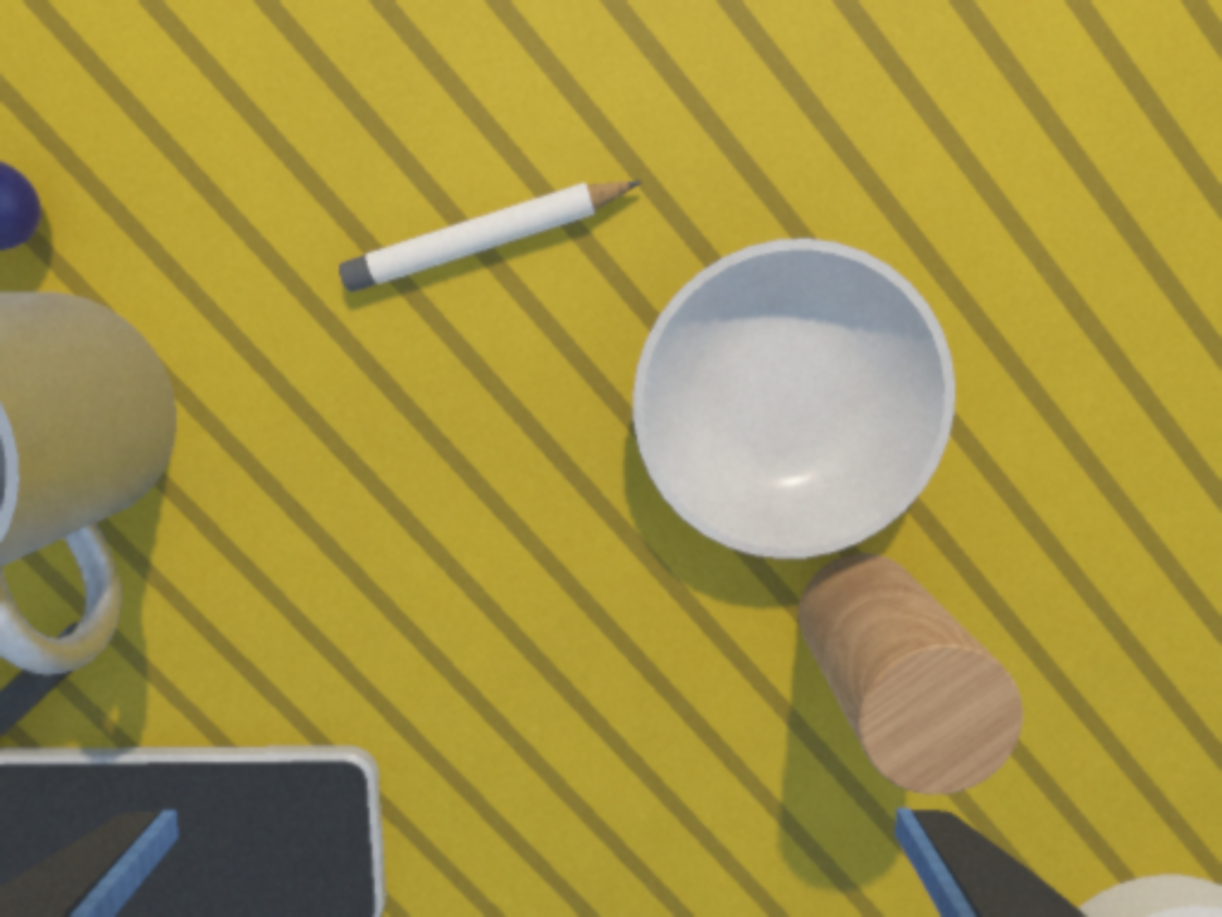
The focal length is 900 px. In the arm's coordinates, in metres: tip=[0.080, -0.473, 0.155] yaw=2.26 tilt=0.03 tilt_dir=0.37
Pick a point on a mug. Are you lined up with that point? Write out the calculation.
Mug: pixel (72, 454)
Where the gripper would land: (580, 517)
Error right in the picture ≈ -0.135 m
Error up in the picture ≈ 0.033 m
Picture right, in the arm's axes = (cos(yaw), sin(yaw)) = (cos(2.26), sin(2.26)) = (-0.636, 0.772)
Picture up, in the arm's axes = (-sin(yaw), cos(yaw)) = (-0.772, -0.636)
Move = error right * picture right + error up * picture up = -0.135 * (-0.636, 0.772) + 0.033 * (-0.772, -0.636) = (0.060, -0.125) m
Goal = tip + move = (0.080, -0.473) + (0.060, -0.125) = (0.140, -0.598) m
Distance to move = sqrt(0.060^2 + (-0.125)^2) = 0.139 m
Lined up (within 0.02 m)? 0.139 >= 0.02, so no
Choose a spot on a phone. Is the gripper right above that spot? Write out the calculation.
Phone: pixel (230, 825)
Where the gripper would land: (580, 517)
Error right in the picture ≈ -0.126 m
Error up in the picture ≈ -0.112 m
Picture right, in the arm's axes = (cos(yaw), sin(yaw)) = (cos(2.26), sin(2.26)) = (-0.636, 0.772)
Picture up, in the arm's axes = (-sin(yaw), cos(yaw)) = (-0.772, -0.636)
Move = error right * picture right + error up * picture up = -0.126 * (-0.636, 0.772) + (-0.112) * (-0.772, -0.636) = (0.167, -0.026) m
Goal = tip + move = (0.080, -0.473) + (0.167, -0.026) = (0.247, -0.499) m
Distance to move = sqrt(0.167^2 + (-0.026)^2) = 0.169 m
Lined up (within 0.02 m)? 0.169 >= 0.02, so no
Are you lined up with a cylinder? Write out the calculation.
Cylinder: pixel (908, 677)
Where the gripper would land: (580, 517)
Error right in the picture ≈ 0.087 m
Error up in the picture ≈ -0.021 m
Picture right, in the arm's axes = (cos(yaw), sin(yaw)) = (cos(2.26), sin(2.26)) = (-0.636, 0.772)
Picture up, in the arm's axes = (-sin(yaw), cos(yaw)) = (-0.772, -0.636)
Move = error right * picture right + error up * picture up = 0.087 * (-0.636, 0.772) + (-0.021) * (-0.772, -0.636) = (-0.039, 0.081) m
Goal = tip + move = (0.080, -0.473) + (-0.039, 0.081) = (0.041, -0.392) m
Distance to move = sqrt((-0.039)^2 + 0.081^2) = 0.090 m
Lined up (within 0.02 m)? 0.090 >= 0.02, so no
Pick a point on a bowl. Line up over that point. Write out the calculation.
Bowl: pixel (793, 397)
Where the gripper would land: (580, 517)
Error right in the picture ≈ 0.071 m
Error up in the picture ≈ 0.042 m
Picture right, in the arm's axes = (cos(yaw), sin(yaw)) = (cos(2.26), sin(2.26)) = (-0.636, 0.772)
Picture up, in the arm's axes = (-sin(yaw), cos(yaw)) = (-0.772, -0.636)
Move = error right * picture right + error up * picture up = 0.071 * (-0.636, 0.772) + 0.042 * (-0.772, -0.636) = (-0.078, 0.028) m
Goal = tip + move = (0.080, -0.473) + (-0.078, 0.028) = (0.002, -0.445) m
Distance to move = sqrt((-0.078)^2 + 0.028^2) = 0.083 m
Already lined up (within 0.02 m)? 0.083 >= 0.02, so no
